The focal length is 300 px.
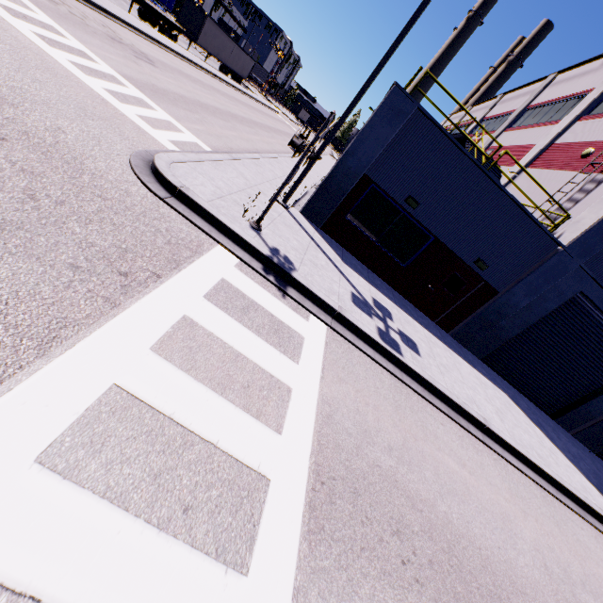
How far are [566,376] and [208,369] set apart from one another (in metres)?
16.2

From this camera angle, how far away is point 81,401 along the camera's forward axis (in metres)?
2.62

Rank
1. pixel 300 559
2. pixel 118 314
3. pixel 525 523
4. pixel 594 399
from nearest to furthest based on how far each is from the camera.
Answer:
pixel 300 559
pixel 118 314
pixel 525 523
pixel 594 399

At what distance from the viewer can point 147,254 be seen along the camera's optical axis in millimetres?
4535

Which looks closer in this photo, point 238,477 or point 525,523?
point 238,477

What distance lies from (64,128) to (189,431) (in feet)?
20.0

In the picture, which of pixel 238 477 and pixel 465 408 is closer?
pixel 238 477

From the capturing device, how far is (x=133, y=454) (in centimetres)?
258

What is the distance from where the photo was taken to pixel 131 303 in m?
3.70

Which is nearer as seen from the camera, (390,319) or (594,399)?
(390,319)

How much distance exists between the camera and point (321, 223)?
1134cm

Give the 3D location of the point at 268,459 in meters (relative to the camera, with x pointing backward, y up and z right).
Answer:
(-3.37, -1.77, -0.37)

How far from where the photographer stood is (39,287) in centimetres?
310

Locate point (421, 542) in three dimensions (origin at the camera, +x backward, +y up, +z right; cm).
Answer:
(-394, -314, 157)

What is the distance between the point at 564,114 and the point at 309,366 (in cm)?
2199

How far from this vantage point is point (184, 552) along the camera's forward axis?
2.33 m

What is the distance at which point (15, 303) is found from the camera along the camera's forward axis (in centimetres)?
285

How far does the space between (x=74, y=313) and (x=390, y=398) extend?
18.0ft

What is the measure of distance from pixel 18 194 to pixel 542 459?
13016mm

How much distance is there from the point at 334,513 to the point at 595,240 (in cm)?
1268

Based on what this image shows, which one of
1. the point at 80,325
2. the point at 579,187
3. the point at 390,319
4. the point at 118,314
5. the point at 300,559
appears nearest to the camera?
the point at 300,559

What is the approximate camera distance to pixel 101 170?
5.37m

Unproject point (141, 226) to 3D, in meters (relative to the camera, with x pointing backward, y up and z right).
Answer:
(-4.95, 1.23, -2.62)
